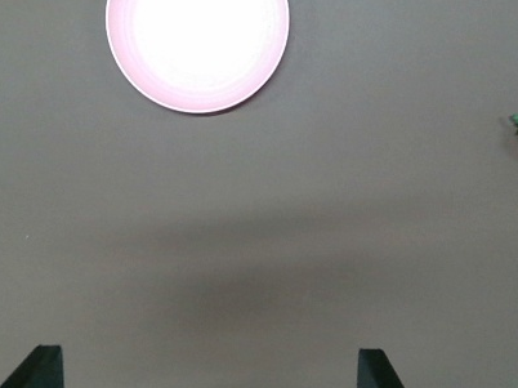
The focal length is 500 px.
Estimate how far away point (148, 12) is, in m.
0.546
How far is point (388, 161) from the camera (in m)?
0.568
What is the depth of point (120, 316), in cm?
60.1
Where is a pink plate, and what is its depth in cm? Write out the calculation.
Location: (197, 17)
Endpoints: (106, 19), (289, 19)
Span in the image = 289 - 106 = 183 px
Real span ~ 19.6 cm
Distance = focal length * real span / span in the image = 500 * 19.6 / 183 = 53.6 cm
